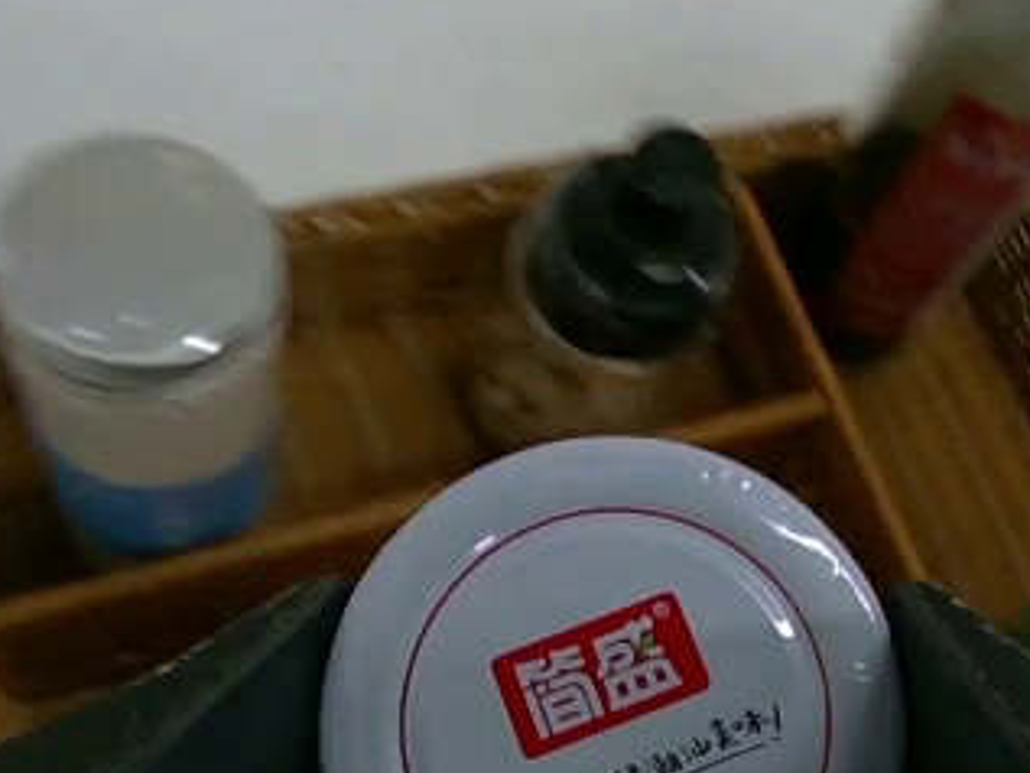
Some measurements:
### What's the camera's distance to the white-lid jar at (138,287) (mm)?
That's 259 mm.

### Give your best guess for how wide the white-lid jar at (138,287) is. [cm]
I'd estimate 5.5 cm.

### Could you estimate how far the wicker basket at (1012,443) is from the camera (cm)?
About 48.4 cm.

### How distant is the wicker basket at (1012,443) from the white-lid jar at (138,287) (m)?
0.332 m

